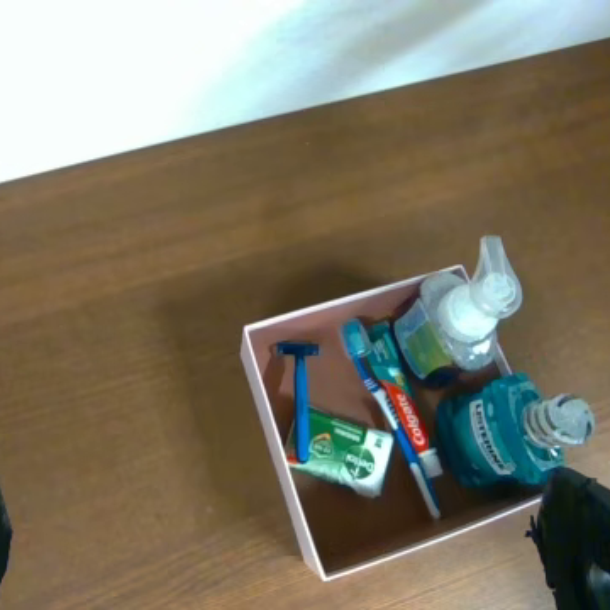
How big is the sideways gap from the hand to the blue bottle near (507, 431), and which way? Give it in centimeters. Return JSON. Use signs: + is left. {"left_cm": -16.2}
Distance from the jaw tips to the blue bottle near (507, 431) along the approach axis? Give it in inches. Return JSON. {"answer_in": 9.4}
